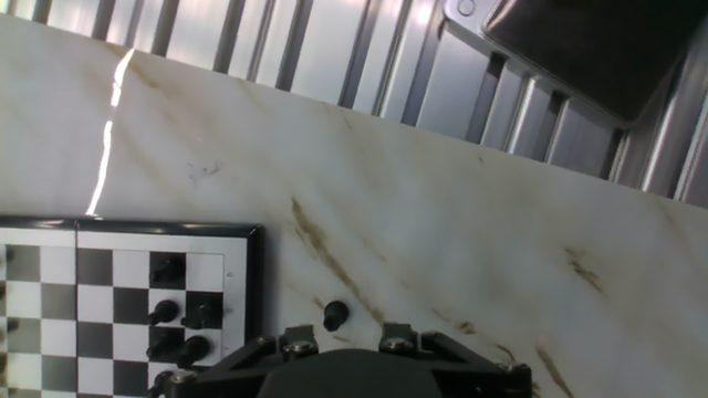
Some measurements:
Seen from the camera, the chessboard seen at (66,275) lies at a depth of 12.0 inches.
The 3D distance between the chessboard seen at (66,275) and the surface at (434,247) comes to 8.8 inches.
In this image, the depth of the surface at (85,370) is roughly 12.1 inches.
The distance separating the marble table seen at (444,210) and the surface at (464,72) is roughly 3.3 inches.
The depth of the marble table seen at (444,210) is 11.9 inches.
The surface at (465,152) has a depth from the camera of 11.7 inches.
